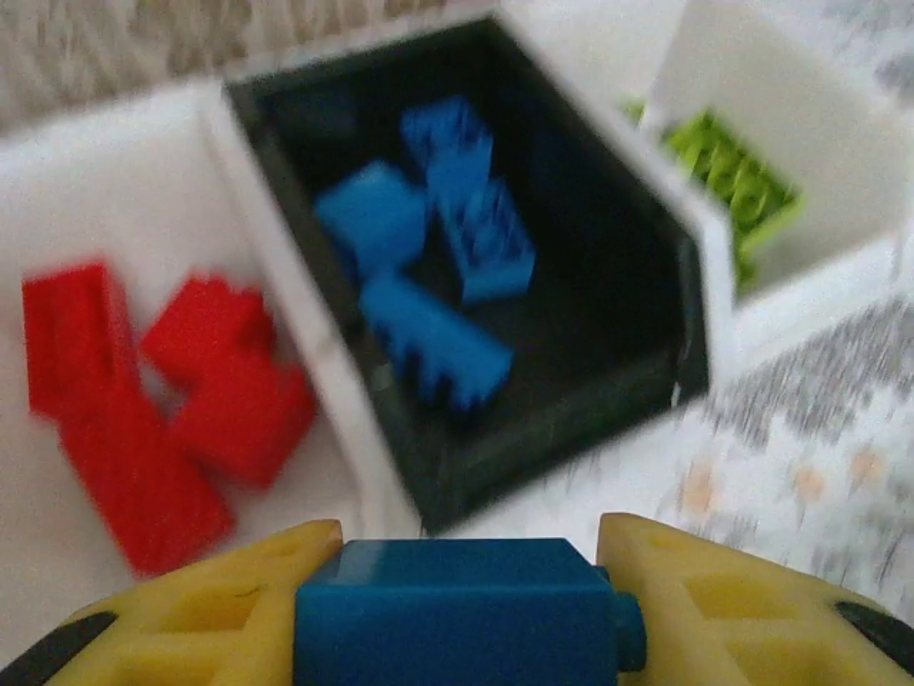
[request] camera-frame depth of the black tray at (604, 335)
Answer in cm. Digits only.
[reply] 23.8
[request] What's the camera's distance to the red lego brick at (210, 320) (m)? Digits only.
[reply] 0.210
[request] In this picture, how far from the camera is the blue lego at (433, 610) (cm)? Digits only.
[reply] 6.6
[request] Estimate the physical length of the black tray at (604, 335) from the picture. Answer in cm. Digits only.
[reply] 17.7
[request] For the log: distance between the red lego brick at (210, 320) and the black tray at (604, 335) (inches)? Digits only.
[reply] 6.3
